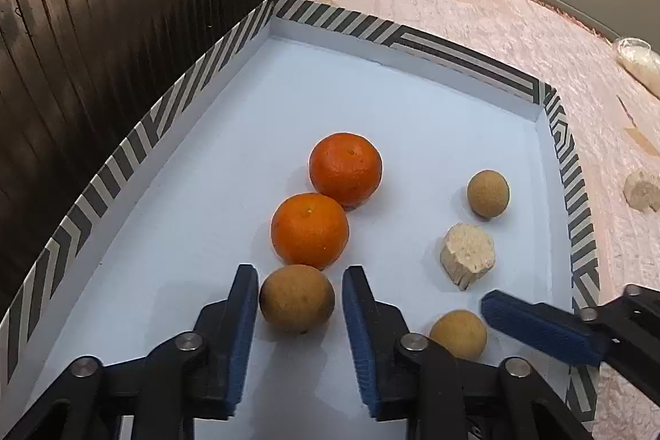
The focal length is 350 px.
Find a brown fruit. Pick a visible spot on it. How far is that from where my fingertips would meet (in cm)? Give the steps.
Where the fingertips would meet: pixel (296, 285), depth ≈ 13.1 cm
Brown fruit: pixel (297, 295), depth ≈ 11.5 cm
Forward = object depth − fingertip depth = 11.5 − 13.1 = -1.6 cm
Right of the fingertips ≈ 0.0 cm
Down from the fingertips ≈ 0.0 cm
Distance = √(forward² + right² + down²) = √((-1.6)² + 0.0² + 0.0²) = 1.6 cm
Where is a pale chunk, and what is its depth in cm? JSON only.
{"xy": [468, 252], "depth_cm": 14.1}
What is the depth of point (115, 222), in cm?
14.8
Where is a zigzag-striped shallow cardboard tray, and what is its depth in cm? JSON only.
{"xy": [181, 206], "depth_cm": 16.4}
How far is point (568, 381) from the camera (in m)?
0.104
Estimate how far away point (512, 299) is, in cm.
12.1
